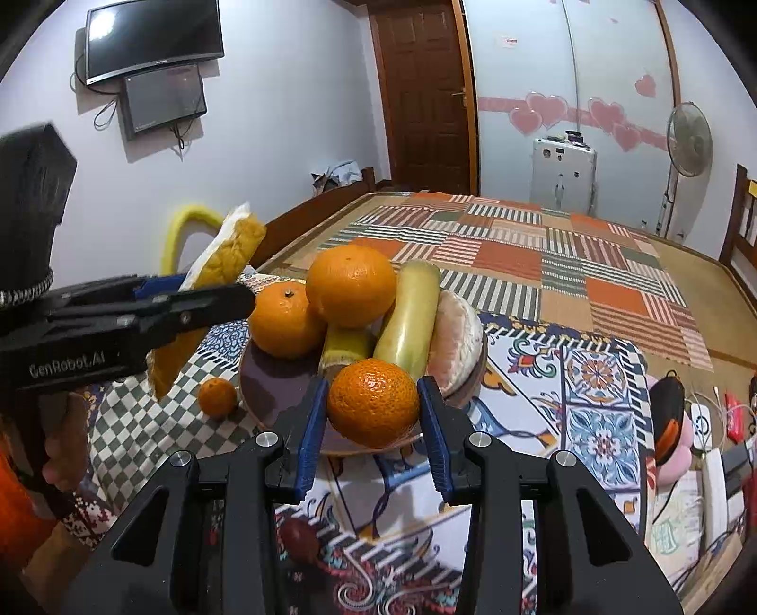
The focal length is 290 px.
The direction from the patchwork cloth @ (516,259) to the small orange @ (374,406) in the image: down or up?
down
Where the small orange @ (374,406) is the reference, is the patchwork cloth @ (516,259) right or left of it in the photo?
right
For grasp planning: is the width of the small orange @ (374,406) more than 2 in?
No
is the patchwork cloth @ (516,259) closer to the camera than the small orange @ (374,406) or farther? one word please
farther
